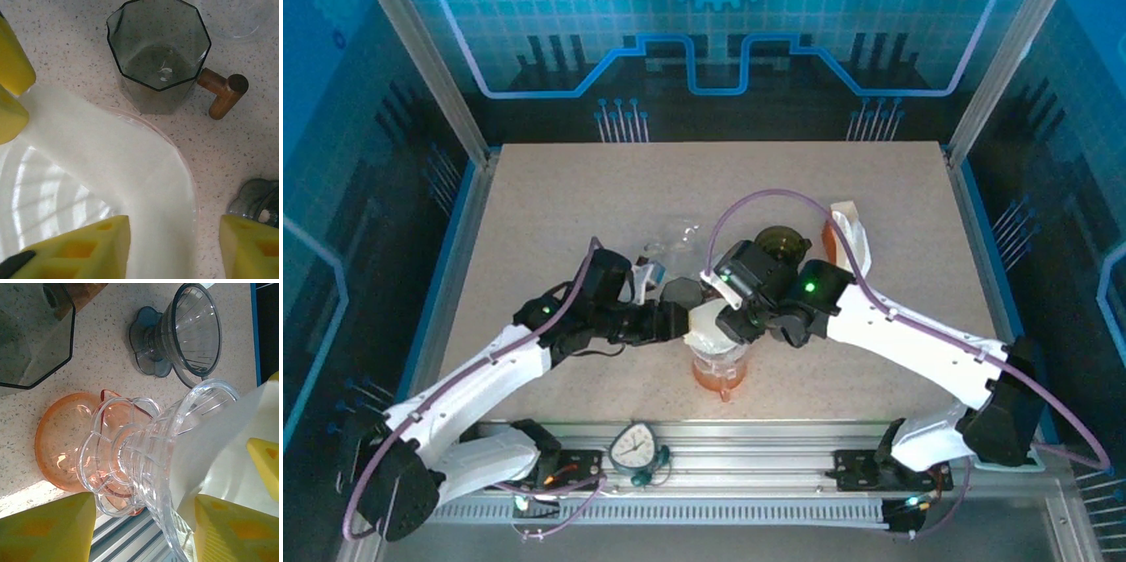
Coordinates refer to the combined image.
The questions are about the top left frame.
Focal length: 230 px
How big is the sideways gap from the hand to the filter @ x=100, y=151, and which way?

3.6 cm left.

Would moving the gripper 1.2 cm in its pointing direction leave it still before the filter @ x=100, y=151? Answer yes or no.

Yes.

